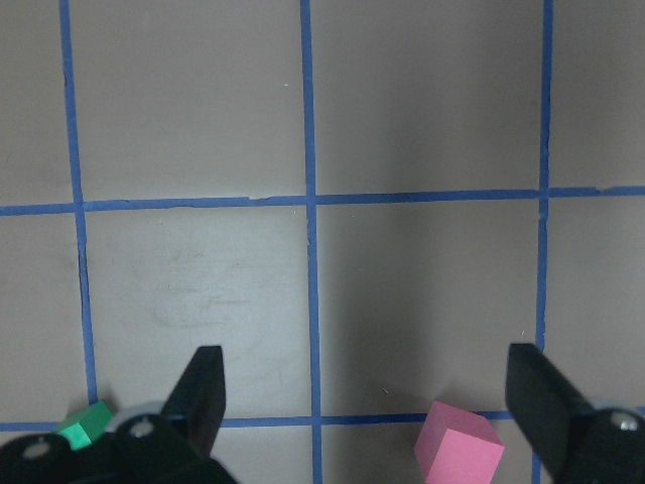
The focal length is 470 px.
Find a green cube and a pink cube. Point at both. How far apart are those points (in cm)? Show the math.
Green cube: at (82, 428), depth ≈ 45.1 cm
Pink cube: at (458, 449), depth ≈ 44.3 cm
Offset across the image ≈ 35.9 cm
Depth offset = 45.1 - 44.3 = 0.8 cm
Straight-line distance = √(offset across the image² + depth offset²) = √(35.9² + 0.8²) = 35.9 cm
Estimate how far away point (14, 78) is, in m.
0.465
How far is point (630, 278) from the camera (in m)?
0.490
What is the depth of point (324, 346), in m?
0.495
